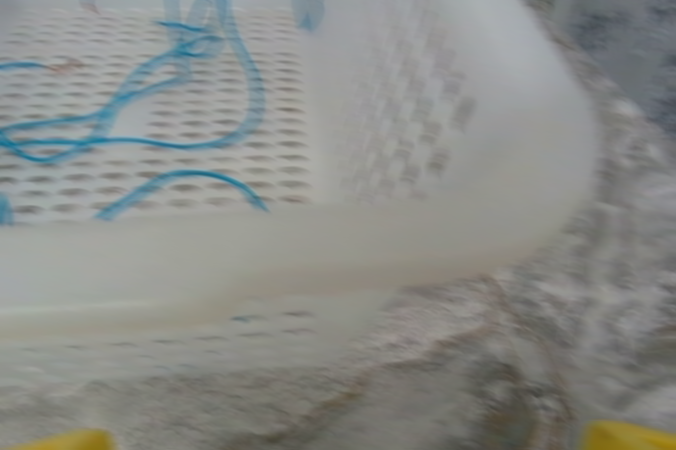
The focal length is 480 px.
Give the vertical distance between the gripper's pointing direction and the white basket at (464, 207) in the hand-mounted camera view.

Up by 0.051 m.

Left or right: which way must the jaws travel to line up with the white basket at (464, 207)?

Right.

